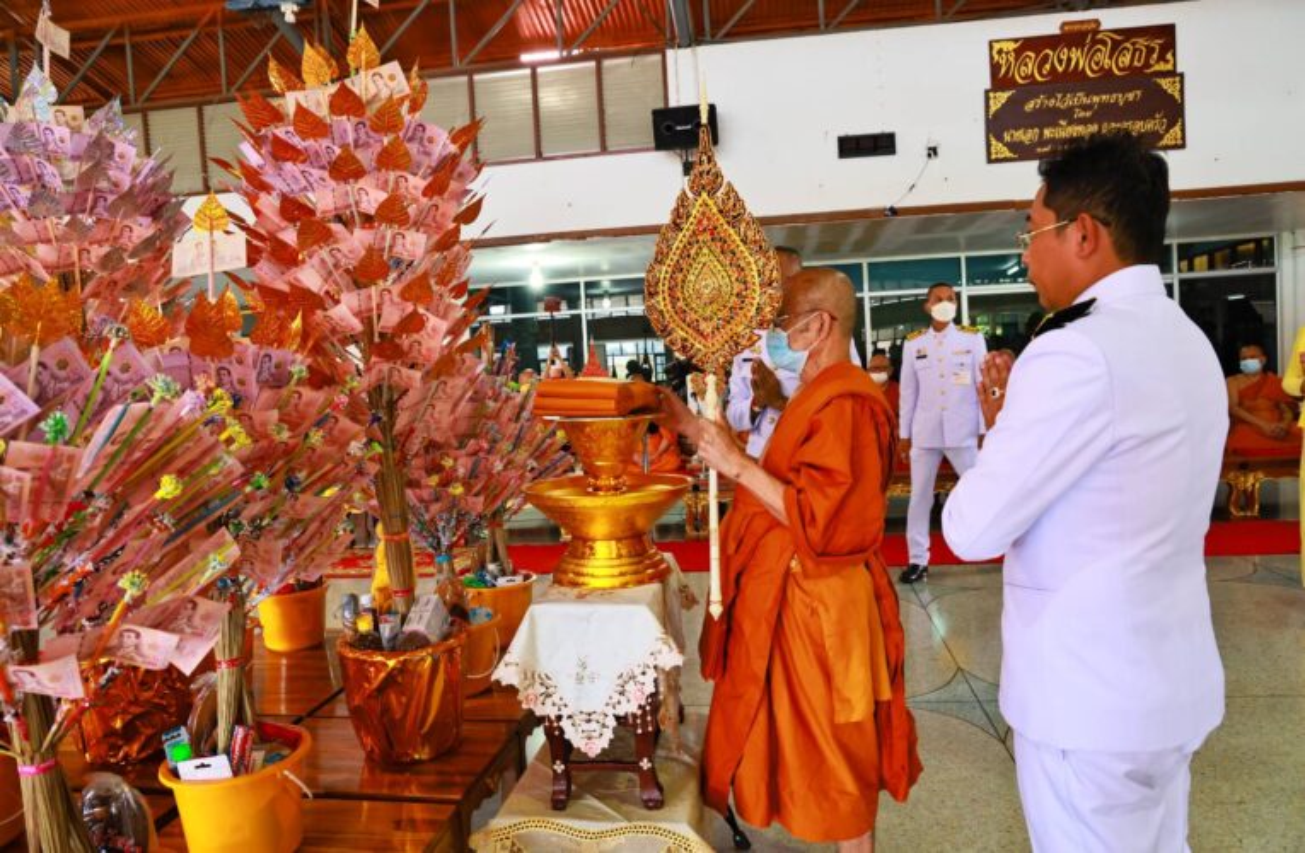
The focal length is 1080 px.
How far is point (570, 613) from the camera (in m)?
2.46
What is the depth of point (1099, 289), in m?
2.15
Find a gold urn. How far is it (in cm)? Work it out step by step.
Pixel: (608, 505)
Opposite edges: (604, 418), (611, 587)
Span in the image = √((611 − 604)² + (587 − 418)²) = 169 px
Actual span ≈ 40.0 cm
Distance from the camera = focal length × actual span / span in the image = 1080 × 40.0 / 169 = 255.6 cm
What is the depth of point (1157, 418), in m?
2.05
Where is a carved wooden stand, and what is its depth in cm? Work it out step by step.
Pixel: (635, 766)
Opposite edges: (553, 766), (655, 748)
Span in the image = √((655 − 553)² + (766 − 748)²) = 104 px
Actual span ≈ 24.5 cm
Distance from the camera = focal length × actual span / span in the image = 1080 × 24.5 / 104 = 254.4 cm
